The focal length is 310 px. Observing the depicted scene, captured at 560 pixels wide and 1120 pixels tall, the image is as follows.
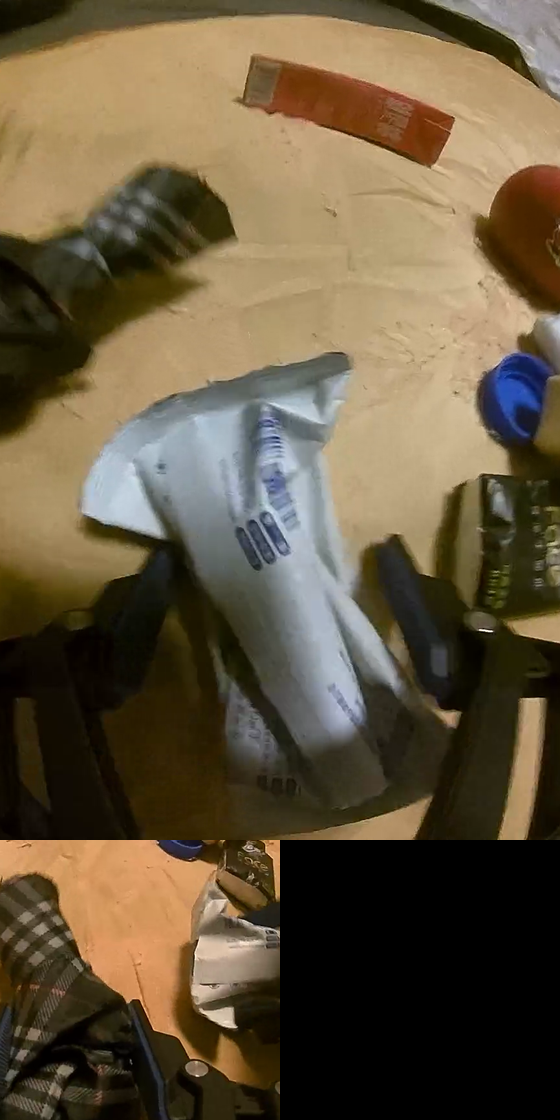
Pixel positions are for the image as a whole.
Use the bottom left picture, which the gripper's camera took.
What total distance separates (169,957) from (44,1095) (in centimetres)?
10.1

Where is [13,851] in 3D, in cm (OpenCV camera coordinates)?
(-7.3, -7.5, 16.0)

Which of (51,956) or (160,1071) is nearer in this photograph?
(160,1071)

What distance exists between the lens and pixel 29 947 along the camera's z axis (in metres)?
0.11

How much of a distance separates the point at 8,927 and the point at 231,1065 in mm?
116

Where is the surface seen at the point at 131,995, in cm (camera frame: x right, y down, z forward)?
(-0.4, 0.7, 14.1)

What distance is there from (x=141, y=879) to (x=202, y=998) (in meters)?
0.09

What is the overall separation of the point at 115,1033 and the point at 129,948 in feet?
0.21

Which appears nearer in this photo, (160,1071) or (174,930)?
(160,1071)

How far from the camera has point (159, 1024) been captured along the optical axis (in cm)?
13.8

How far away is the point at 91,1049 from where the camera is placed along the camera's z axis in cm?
9.3

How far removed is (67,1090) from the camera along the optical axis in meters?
0.08

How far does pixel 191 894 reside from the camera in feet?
0.63

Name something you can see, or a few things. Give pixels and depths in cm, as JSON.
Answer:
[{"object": "plaid cloth", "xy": [47, 978], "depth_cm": 10.2}]

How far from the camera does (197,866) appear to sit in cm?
21.3

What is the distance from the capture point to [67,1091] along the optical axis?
0.08 metres

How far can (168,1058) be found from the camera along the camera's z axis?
0.09 meters

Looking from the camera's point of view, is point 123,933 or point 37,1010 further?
point 123,933
